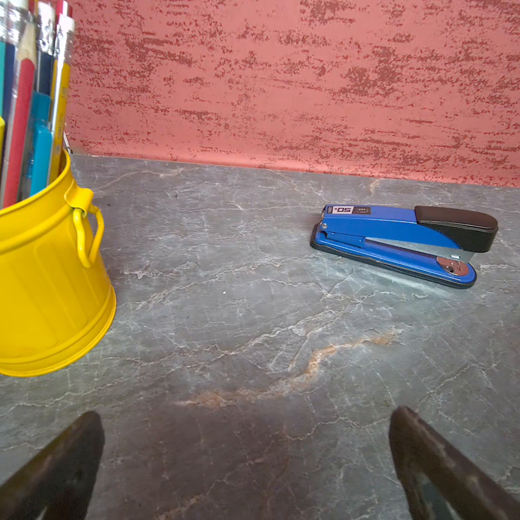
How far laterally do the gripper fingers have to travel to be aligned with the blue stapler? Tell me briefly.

Looks like 16.1 cm right.

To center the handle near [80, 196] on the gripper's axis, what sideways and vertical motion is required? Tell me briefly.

Move 9.2 cm left and 4.3 cm up.

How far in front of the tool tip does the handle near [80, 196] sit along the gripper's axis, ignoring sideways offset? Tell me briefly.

Still 9.8 cm.

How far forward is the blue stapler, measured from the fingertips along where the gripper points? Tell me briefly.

17.9 cm in the pointing direction.

